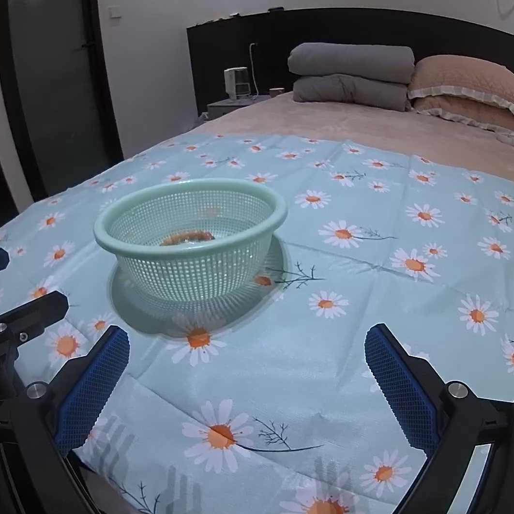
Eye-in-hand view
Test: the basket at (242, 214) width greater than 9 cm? yes
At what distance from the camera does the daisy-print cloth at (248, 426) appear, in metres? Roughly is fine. around 0.20 m
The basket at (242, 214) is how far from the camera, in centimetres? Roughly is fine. around 39 cm
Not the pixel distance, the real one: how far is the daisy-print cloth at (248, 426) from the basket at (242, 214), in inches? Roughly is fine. around 10 in
